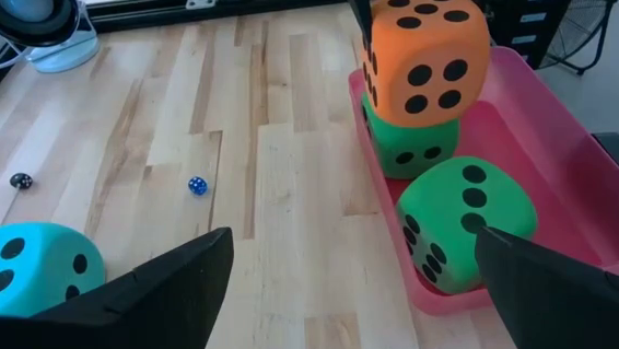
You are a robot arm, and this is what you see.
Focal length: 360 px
How far does the camera sit from the spot at pixel (341, 104), in inches? Just the number.
17.6
the camera and the spot at pixel (51, 89) less than 40 in apart? Answer yes or no.
Yes
Report the depth value at the spot at pixel (562, 146). Answer in inches. Just the number.
12.6
the depth at the spot at pixel (512, 125), in inches? Just the number.
15.2
How distant is the spot at pixel (51, 89) from the spot at pixel (562, 146), in inches? Just the number.
26.0
What is the distance between the camera and the spot at pixel (462, 106), in inches? Just the number.
10.7
